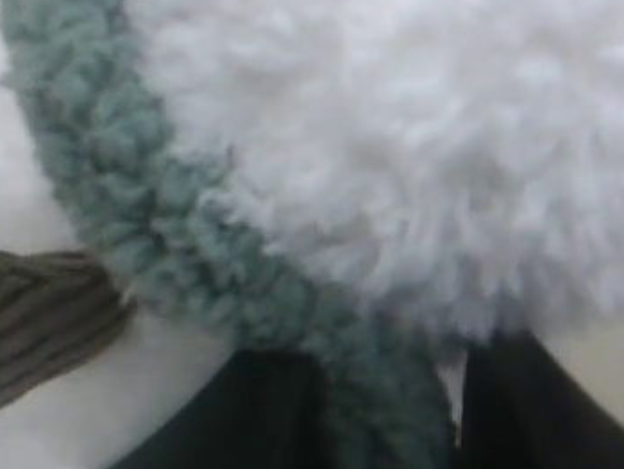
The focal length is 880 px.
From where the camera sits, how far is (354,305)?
96 millimetres

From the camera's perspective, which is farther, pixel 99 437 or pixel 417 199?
pixel 99 437

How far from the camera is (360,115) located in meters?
0.09

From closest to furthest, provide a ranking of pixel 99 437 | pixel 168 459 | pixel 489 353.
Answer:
pixel 168 459, pixel 489 353, pixel 99 437

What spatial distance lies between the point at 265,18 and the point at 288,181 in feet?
0.06

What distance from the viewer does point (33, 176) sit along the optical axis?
0.832ft

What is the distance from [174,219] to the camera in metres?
0.10

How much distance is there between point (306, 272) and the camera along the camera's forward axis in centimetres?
9.6

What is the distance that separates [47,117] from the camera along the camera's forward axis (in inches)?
3.76

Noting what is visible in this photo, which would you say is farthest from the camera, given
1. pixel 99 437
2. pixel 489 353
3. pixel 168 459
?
pixel 99 437

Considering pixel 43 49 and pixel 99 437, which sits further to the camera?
pixel 99 437

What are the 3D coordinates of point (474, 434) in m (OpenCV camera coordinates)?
(0.020, 0.024, 0.108)

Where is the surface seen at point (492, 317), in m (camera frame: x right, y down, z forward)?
(0.020, 0.009, 0.096)

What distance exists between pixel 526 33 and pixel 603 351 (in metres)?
0.19

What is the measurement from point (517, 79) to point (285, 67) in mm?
24

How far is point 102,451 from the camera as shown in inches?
9.54

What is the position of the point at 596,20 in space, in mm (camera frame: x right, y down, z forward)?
(28, -21, 84)

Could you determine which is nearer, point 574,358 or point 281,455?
point 281,455

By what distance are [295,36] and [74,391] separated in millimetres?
177

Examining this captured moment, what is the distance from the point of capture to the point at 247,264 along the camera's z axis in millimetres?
96

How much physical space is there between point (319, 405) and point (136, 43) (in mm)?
45

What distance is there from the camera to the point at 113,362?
244 millimetres

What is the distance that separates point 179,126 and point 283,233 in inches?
0.62
